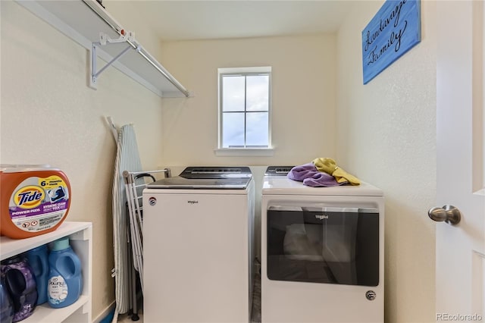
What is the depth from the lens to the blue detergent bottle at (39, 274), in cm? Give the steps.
Opposite edges: (37, 247), (38, 305)
Physical size across the line of sight: about 22.1 cm
Apparent size = sqrt((38 - 37)^2 + (305 - 247)^2) = 58 px
Focal length: about 220 px
Depth = focal length * physical size / apparent size = 220 * 22.1 / 58 = 83.8 cm
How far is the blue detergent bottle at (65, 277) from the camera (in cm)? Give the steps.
Opposite edges: (64, 237), (64, 307)
Physical size across the line of sight: about 27.2 cm
Apparent size = 307 - 237 = 70 px
Depth = focal length * physical size / apparent size = 220 * 27.2 / 70 = 85.5 cm
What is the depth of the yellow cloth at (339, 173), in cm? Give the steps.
Opposite edges: (315, 158), (357, 185)
Physical size across the line of sight: about 32.4 cm
Apparent size = sqrt((357 - 315)^2 + (185 - 158)^2) = 50 px
Depth = focal length * physical size / apparent size = 220 * 32.4 / 50 = 142.6 cm
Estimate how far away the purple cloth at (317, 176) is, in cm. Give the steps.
Opposite edges: (293, 166), (340, 185)
Physical size across the line of sight: about 32.2 cm
Apparent size = sqrt((340 - 293)^2 + (185 - 166)^2) = 51 px
Depth = focal length * physical size / apparent size = 220 * 32.2 / 51 = 138.9 cm
